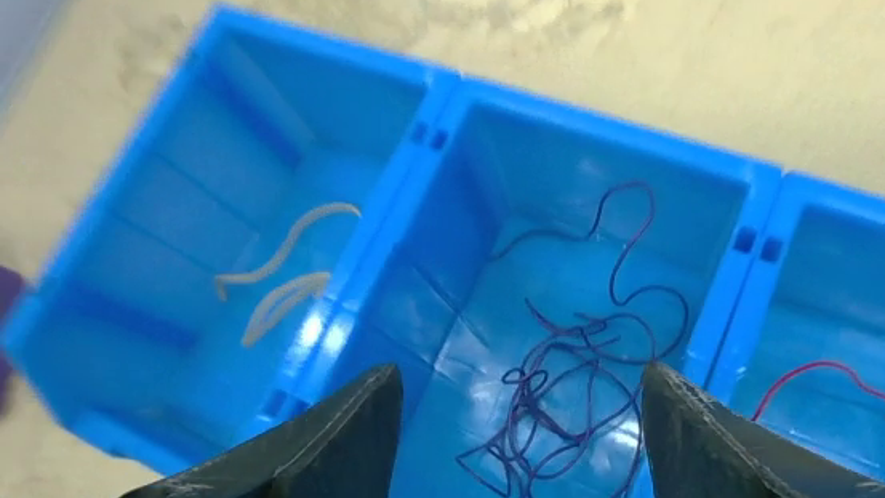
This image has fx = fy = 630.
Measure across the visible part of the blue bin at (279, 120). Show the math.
Real span ≈ 24.2 cm
Edge pixels: (105, 450), (318, 35)
Span in pixels = √((318 − 105)² + (450 − 35)²) = 466 px
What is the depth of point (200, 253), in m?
0.372
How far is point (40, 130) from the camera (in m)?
0.477
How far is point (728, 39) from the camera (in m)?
0.410
